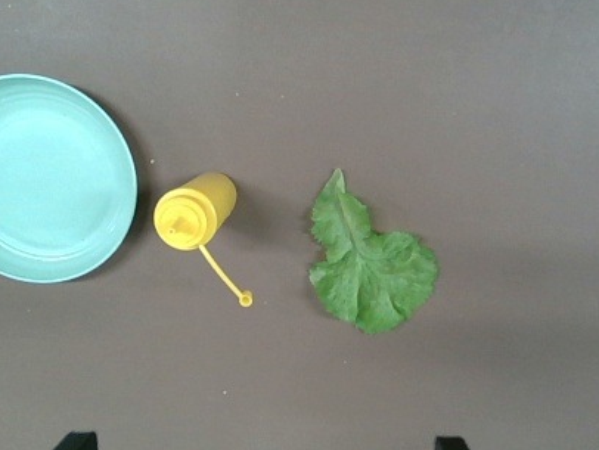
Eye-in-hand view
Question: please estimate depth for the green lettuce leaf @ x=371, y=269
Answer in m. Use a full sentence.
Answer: The estimated depth of the green lettuce leaf @ x=371, y=269 from the camera is 0.572 m.

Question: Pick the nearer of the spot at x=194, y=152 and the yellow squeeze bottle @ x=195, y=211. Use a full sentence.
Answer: Comparing how far the spot at x=194, y=152 and the yellow squeeze bottle @ x=195, y=211 are from the camera, the nearer is the yellow squeeze bottle @ x=195, y=211.

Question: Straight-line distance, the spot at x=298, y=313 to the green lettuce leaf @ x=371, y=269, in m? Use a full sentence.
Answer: Measured in 3D, the distance from the spot at x=298, y=313 to the green lettuce leaf @ x=371, y=269 is 0.089 m.

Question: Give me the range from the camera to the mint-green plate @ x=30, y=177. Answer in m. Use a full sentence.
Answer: The camera sees the mint-green plate @ x=30, y=177 at a depth of 0.563 m.

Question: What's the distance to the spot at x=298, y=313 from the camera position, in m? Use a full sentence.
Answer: Looking through the camera, the spot at x=298, y=313 is about 0.593 m away.

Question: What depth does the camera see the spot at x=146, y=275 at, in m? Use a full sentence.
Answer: Looking through the camera, the spot at x=146, y=275 is about 0.586 m away.

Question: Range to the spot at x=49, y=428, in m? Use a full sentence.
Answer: The distance from the camera to the spot at x=49, y=428 comes out to 0.624 m.

